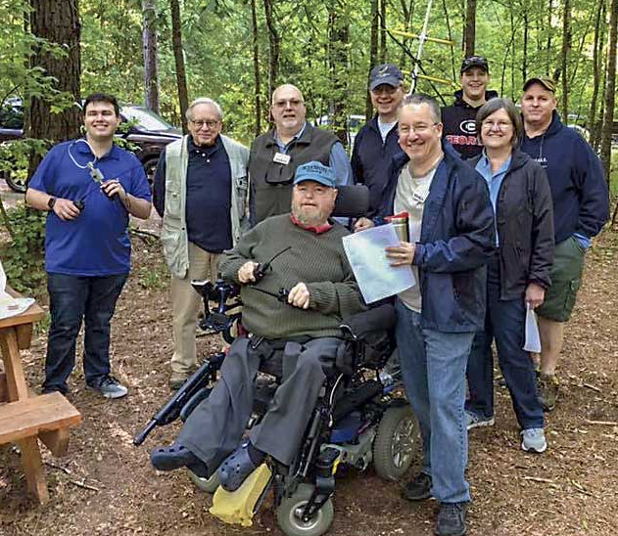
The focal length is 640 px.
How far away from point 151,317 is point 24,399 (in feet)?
8.93

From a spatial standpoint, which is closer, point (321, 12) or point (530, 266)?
point (530, 266)

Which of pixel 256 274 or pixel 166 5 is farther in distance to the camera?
pixel 166 5

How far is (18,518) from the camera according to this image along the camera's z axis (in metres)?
2.83

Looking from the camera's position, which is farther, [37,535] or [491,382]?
[491,382]

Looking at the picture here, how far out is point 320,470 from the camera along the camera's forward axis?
8.55 feet

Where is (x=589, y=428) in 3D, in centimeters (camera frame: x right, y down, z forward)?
(161, 92, 370)

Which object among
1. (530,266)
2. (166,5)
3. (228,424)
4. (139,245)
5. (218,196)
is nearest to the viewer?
(228,424)

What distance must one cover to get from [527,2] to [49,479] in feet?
34.8

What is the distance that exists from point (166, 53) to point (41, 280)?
1298 cm

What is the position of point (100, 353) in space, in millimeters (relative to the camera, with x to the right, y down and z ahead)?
(-1328, 545, 4055)

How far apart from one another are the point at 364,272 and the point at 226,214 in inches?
61.7

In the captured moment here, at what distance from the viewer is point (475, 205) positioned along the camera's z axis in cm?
253

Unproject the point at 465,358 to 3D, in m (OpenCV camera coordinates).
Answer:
(0.65, 0.37, 2.66)

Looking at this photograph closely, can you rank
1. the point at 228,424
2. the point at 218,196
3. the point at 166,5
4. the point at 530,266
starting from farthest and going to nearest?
the point at 166,5 → the point at 218,196 → the point at 530,266 → the point at 228,424

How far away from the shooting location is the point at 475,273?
262 cm

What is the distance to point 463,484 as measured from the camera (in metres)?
2.72

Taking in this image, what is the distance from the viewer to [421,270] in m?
2.62

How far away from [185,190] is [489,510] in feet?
8.06

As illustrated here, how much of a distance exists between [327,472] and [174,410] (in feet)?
2.45

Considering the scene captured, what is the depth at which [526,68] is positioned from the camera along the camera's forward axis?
1164cm

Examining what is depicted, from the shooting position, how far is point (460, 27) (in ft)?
42.8

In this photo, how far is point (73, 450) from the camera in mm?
3420
